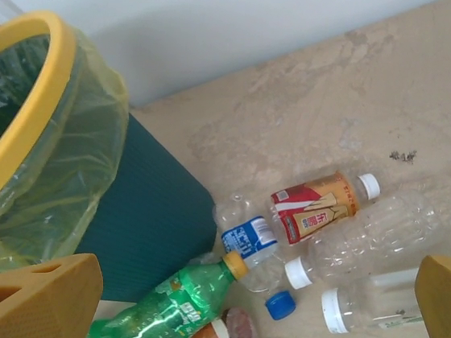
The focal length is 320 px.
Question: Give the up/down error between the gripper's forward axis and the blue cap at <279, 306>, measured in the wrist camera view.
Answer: Down by 22.9cm

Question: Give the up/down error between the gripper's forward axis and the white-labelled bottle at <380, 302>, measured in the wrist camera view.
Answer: Down by 16.9cm

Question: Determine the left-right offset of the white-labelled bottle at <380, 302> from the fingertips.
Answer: Right by 10.8cm

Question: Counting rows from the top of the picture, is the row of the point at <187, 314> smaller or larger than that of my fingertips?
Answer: Larger

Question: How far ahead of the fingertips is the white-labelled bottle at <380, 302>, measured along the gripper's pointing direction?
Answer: Around 12.4cm

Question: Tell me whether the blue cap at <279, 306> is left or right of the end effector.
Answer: Right

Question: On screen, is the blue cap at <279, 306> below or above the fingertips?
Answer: Below

